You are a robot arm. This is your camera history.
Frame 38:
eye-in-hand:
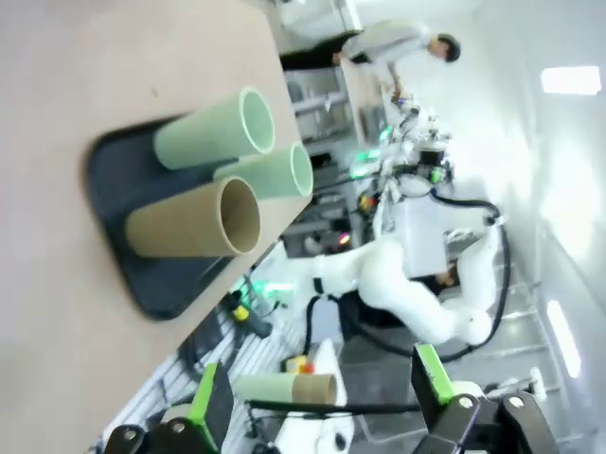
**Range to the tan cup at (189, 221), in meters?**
Around 0.3 m

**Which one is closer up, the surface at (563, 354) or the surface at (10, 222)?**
The surface at (10, 222)

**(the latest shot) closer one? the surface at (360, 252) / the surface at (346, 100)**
The surface at (360, 252)

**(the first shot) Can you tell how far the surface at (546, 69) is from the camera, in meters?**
Around 2.4 m

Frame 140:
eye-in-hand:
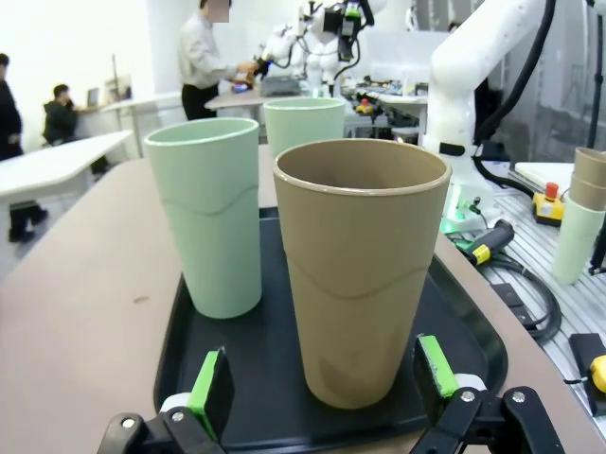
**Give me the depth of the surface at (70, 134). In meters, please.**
Around 3.2 m

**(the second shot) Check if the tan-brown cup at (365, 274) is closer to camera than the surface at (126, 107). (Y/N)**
Y

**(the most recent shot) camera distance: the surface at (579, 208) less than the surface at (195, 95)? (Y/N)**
Y

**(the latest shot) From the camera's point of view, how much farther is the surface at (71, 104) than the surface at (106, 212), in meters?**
Around 2.7 m

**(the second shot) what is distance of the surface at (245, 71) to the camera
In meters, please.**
Around 2.1 m

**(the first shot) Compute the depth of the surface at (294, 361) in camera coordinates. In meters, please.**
Around 1.0 m

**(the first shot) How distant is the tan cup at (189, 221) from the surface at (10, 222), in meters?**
Around 0.2 m

